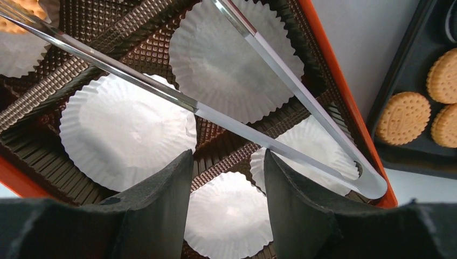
Determine where the fish cookie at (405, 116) lies with respect to the gripper's fingertips, reporting x, y, z in meters with camera axes x right, y down, z forward. 0.152, -0.028, 0.048
